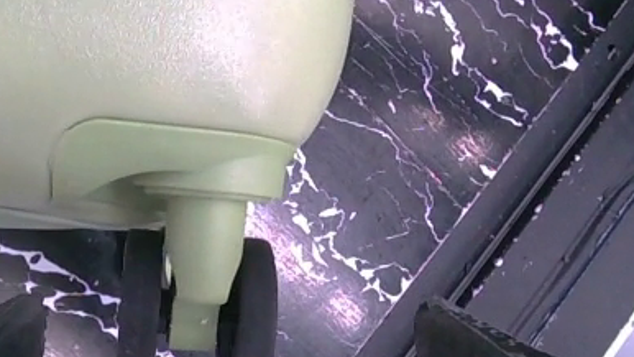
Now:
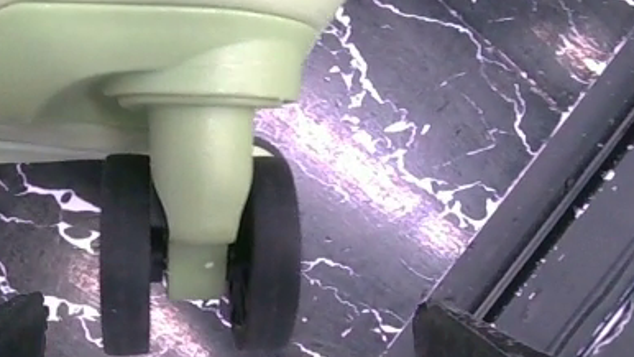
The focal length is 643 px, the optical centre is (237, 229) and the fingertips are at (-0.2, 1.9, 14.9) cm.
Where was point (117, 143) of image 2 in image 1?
[125, 220]
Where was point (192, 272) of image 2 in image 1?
[190, 326]
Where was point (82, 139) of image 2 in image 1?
[99, 213]
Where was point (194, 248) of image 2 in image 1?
[193, 307]
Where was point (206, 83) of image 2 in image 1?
[222, 184]
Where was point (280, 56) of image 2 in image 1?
[274, 167]
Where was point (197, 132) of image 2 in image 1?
[207, 218]
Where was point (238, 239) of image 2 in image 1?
[229, 302]
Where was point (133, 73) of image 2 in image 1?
[170, 172]
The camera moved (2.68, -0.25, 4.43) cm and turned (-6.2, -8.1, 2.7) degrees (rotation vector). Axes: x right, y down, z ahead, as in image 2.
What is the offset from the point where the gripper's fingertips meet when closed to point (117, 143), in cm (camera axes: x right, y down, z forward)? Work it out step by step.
Same point in image 1: (125, 220)
Lens distortion: small
Corrected for the turn = (125, 220) rotated by (6.2, 8.1, -2.7) degrees = (215, 154)
Disparity in x = 215 − 117 = 98 px
Pixels from centre = 215 − 237 = -22 px
Depth = (focal length × move right − pixels from centre × move ahead) / disparity = (643 × 2.68 − (-22) × 4.43) / 98 = (1723.24 − (-97.46)) / 98 = 1820.7 / 98 = 18.6 cm
Right of the camera = (x − centre x) × depth / focal length = (117 − 237) × 18.6 / 643 = -3.5 cm
Down from the camera = (y − centre y) × depth / focal length = (143 − 229) × 18.6 / 643 = -2.5 cm
From the fingertips = (right, down, depth) − fingertips = (-3.5, -2.5, 18.6) − (-0.2, 1.9, 14.9) = (-3.3, -4.4, 3.7) cm
Between the fingers? no
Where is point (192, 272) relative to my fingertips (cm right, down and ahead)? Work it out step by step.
Same point in image 1: (190, 326)
Lens distortion: small
Corrected for the turn = (190, 326) rotated by (6.2, 8.1, -2.7) degrees = (284, 256)
Disparity in x = 284 − 192 = 92 px
Pixels from centre = 284 − 237 = 47 px
Depth = (focal length × move right − pixels from centre × move ahead) / disparity = (643 × 2.68 − 47 × 4.43) / 92 = (1723.24 − 208.21) / 92 = 1515.03 / 92 = 16.5 cm
Right of the camera = (x − centre x) × depth / focal length = (192 − 237) × 16.5 / 643 = -1.2 cm
Down from the camera = (y − centre y) × depth / focal length = (272 − 229) × 16.5 / 643 = 1.1 cm
From the fingertips = (right, down, depth) − fingertips = (-1.2, 1.1, 16.5) − (-0.2, 1.9, 14.9) = (-1.0, -0.8, 1.6) cm
Between the fingers? no
